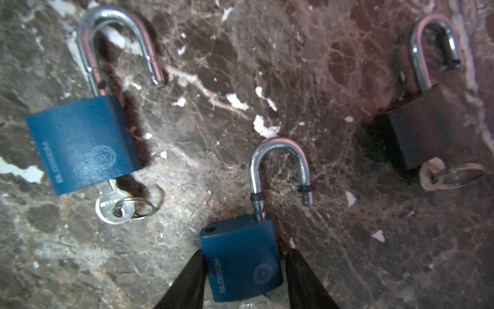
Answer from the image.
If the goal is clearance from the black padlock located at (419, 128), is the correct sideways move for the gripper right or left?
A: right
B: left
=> B
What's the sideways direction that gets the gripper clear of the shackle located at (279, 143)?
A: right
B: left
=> B
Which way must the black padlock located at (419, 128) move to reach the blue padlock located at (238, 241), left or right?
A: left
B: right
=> A
